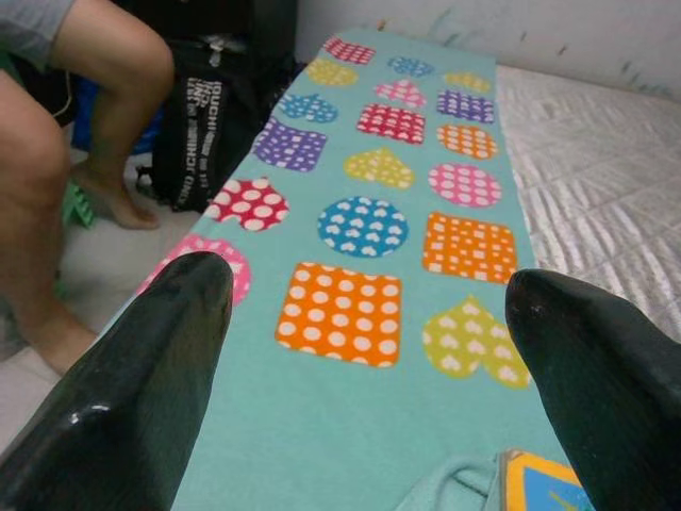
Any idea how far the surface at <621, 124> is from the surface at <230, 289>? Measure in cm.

122.6

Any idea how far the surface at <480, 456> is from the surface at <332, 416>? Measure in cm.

13.7

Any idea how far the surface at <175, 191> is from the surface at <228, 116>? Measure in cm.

24.8

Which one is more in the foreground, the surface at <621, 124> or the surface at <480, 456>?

surface at <480, 456>

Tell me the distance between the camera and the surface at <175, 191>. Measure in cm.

114.1

